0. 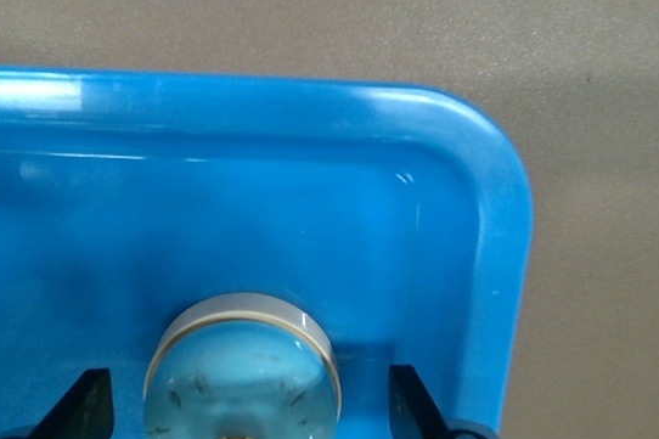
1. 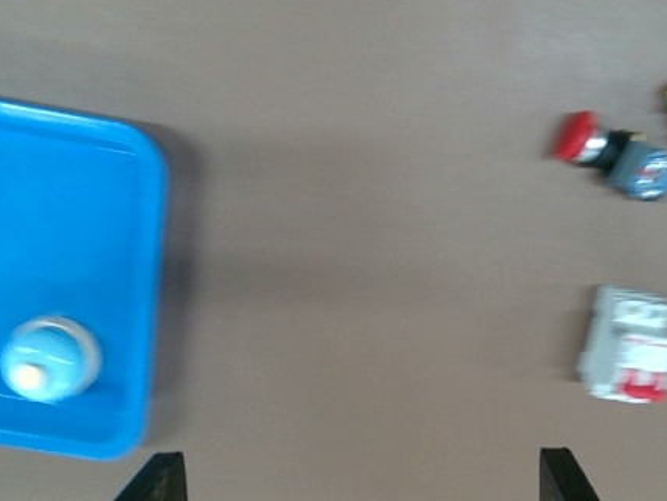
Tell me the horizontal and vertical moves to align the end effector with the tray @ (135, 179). You'd go 18.1cm left and 7.4cm up.
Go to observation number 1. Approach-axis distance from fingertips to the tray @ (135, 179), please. About 28.5cm.
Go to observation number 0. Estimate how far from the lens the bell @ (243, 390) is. That's 12.7cm.
